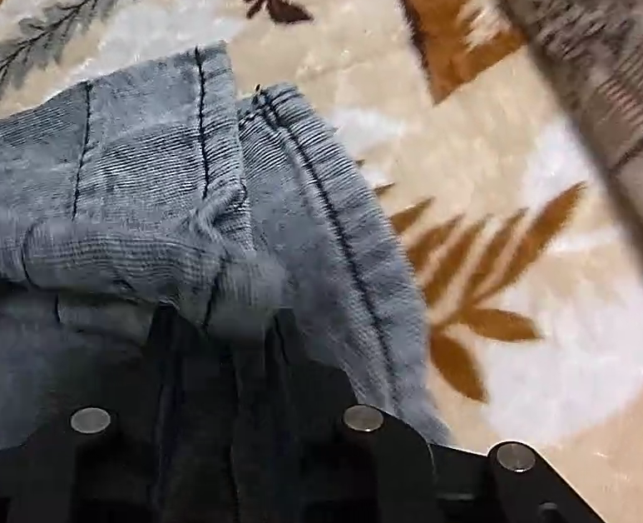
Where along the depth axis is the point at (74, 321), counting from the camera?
The point at (74, 321) sits 14.6 cm from the camera.
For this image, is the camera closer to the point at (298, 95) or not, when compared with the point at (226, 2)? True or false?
true
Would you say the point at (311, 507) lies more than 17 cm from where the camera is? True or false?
false
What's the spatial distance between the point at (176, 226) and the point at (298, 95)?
Measured point to point, the point at (176, 226) and the point at (298, 95) are 7.0 cm apart.
